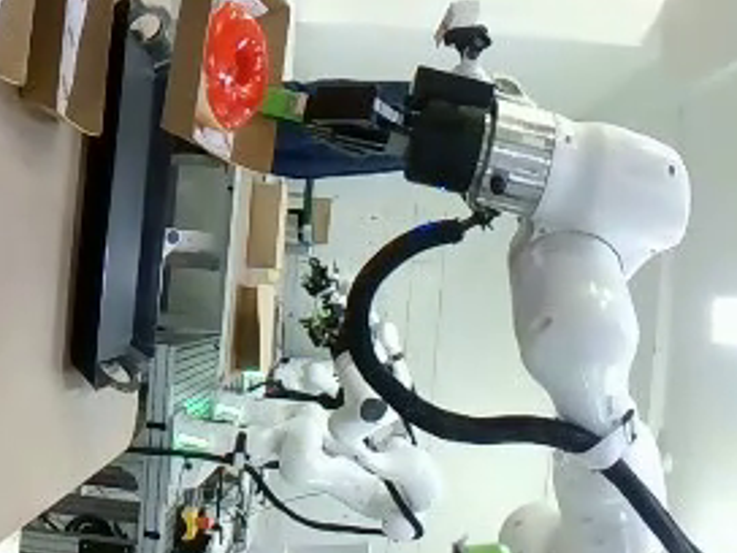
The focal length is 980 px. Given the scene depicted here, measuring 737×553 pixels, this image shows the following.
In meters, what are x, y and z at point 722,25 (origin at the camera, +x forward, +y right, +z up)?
(4.075, 1.586, 1.080)

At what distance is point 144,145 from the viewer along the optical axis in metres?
1.115

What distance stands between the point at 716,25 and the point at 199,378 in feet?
9.329

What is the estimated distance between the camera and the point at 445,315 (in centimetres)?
507.1

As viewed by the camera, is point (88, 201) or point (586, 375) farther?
point (88, 201)

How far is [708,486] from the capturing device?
374.5 centimetres

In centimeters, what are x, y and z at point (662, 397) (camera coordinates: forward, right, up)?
(437.9, 136.1, -54.9)

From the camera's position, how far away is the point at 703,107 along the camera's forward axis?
14.056ft

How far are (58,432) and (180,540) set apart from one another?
1.995 meters

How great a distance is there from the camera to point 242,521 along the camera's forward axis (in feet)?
10.158

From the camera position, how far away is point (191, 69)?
65.3cm

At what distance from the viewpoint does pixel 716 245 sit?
4.030m

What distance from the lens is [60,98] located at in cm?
73.9

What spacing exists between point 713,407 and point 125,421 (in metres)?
3.154

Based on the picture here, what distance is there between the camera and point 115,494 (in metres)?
2.583

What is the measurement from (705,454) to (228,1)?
3.610 metres

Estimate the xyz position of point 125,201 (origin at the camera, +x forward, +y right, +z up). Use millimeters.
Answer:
(1077, -271, 84)

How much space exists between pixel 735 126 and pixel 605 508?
350.4 cm

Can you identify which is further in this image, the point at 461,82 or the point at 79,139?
the point at 79,139

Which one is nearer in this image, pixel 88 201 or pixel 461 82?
pixel 461 82

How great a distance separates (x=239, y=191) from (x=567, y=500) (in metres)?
1.939
